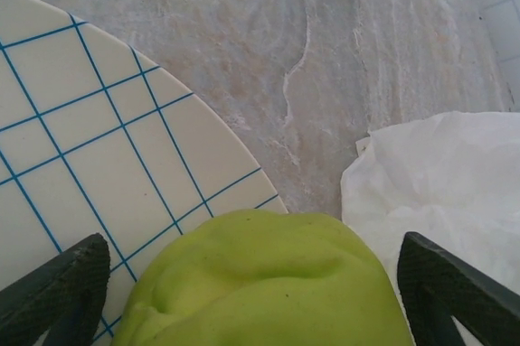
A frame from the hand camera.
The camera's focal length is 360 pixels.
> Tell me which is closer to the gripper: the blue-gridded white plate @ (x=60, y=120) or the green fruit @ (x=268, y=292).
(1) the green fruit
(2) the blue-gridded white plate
1
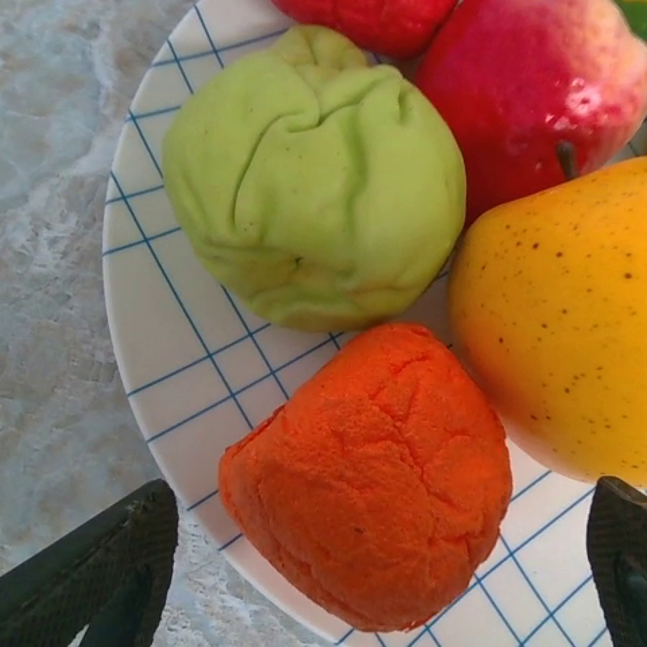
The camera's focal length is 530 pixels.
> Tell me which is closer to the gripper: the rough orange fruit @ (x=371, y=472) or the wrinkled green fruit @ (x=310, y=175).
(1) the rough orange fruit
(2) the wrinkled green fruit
1
